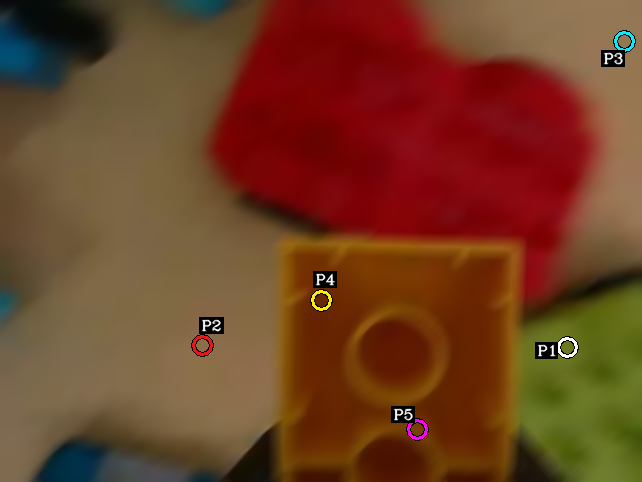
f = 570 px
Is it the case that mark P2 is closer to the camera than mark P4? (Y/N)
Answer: N
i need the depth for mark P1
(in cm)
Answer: About 14.4 cm
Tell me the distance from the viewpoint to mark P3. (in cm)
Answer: About 16.6 cm
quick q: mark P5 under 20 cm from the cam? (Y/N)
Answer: Y
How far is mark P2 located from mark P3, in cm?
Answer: About 15.6 cm
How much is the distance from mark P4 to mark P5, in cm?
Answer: About 2.3 cm
